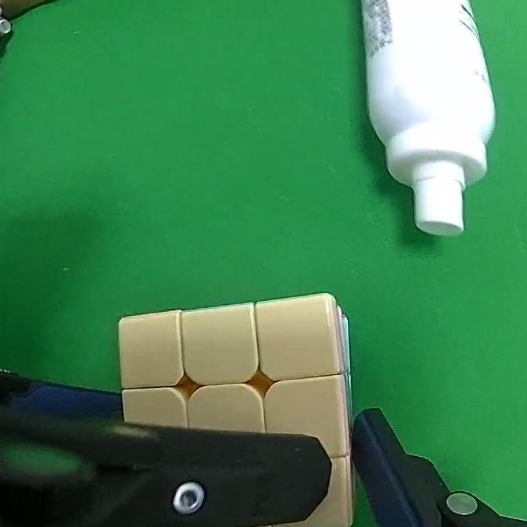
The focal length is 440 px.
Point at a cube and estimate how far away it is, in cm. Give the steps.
Pixel: (239, 373)
Edge pixels: (216, 307), (222, 384)
Size in pixels = √((222 − 216)² + (384 − 307)²) = 77 px
Actual size ≈ 2.0 cm
Distance = focal length × actual size / size in pixels = 440 × 2.0 / 77 = 11.4 cm
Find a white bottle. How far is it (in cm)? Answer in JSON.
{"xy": [425, 43], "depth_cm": 12.1}
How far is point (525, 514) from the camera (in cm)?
11.3
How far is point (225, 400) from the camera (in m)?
0.112
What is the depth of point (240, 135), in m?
0.163
